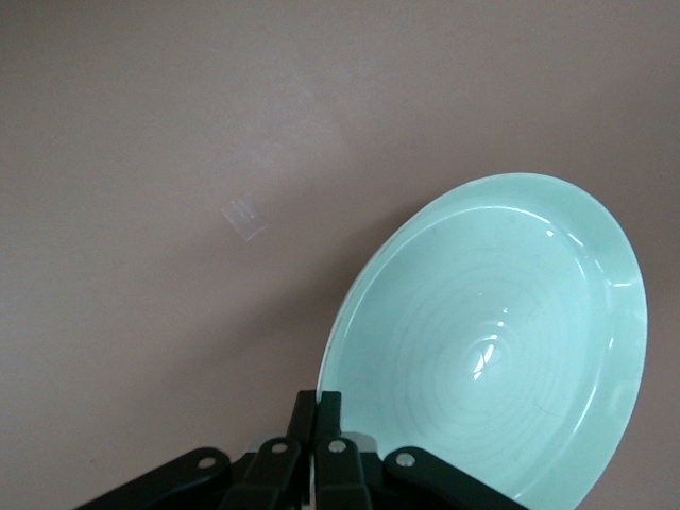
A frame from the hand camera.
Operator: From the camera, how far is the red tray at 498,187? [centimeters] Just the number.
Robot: No red tray visible
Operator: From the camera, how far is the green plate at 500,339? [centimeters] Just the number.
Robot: 19.2
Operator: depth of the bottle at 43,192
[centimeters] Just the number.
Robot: No bottle in view
